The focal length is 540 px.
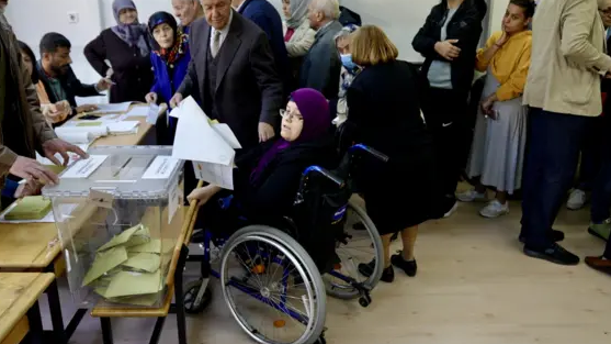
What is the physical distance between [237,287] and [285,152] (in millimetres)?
614

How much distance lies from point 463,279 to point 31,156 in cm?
205

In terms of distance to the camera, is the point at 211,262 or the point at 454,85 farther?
the point at 454,85

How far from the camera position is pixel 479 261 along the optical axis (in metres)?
2.93

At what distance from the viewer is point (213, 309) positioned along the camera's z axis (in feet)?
7.97

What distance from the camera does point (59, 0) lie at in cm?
445

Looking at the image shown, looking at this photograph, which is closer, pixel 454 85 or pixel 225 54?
pixel 225 54

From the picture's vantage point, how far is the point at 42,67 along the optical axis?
305 centimetres

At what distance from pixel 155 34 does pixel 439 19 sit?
5.71 feet

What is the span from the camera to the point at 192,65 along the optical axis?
2.86 metres

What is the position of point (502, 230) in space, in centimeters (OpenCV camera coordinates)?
(120, 35, 330)

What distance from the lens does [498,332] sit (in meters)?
2.32

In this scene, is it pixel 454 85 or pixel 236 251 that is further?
pixel 454 85

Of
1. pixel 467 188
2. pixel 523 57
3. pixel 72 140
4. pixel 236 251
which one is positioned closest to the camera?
pixel 236 251

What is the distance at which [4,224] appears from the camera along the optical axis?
173cm

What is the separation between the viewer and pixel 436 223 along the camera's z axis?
341 cm

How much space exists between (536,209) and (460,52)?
1.00m

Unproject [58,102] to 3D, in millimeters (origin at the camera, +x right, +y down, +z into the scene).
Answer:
(-1377, -385, 2963)

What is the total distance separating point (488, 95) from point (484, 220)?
792mm

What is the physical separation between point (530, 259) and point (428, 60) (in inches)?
51.9

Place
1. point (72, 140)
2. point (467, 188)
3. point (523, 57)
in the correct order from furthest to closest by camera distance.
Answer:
1. point (467, 188)
2. point (523, 57)
3. point (72, 140)

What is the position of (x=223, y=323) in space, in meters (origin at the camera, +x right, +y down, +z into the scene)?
(-0.36, 0.66, 2.34)

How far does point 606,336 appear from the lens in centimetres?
230
